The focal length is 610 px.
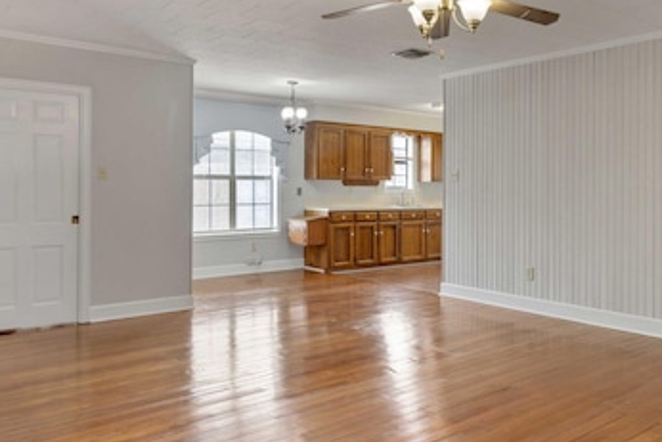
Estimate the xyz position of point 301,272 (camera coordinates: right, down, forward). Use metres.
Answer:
(-0.37, 0.71, 8.62)

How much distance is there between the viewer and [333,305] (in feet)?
20.3

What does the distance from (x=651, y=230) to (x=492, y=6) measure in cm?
270

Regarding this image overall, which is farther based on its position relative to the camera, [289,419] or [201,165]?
[201,165]

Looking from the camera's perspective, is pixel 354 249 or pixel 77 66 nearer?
pixel 77 66

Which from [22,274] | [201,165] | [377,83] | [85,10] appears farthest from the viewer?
[201,165]

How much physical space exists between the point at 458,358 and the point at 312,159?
5179 mm

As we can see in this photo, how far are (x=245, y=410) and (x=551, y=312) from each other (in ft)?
10.5

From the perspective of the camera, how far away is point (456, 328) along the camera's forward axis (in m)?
5.03

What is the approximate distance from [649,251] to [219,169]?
18.5ft

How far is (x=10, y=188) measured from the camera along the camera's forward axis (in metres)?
5.40

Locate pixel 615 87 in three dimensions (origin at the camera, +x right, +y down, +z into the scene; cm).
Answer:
(239, -113, 481)

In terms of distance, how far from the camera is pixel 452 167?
6.49 meters

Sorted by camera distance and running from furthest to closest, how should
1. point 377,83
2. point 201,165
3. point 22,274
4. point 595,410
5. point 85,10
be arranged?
point 201,165, point 377,83, point 22,274, point 85,10, point 595,410

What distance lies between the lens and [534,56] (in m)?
5.41

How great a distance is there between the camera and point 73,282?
5.66 m

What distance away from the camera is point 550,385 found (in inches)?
138

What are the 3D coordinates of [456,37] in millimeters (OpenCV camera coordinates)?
(1040, -1517, 4888)

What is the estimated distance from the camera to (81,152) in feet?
18.5

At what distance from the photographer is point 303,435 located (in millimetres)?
2970

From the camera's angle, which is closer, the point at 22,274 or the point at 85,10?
the point at 85,10

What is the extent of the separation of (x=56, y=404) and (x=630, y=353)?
3622 mm

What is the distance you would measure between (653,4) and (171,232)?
457cm
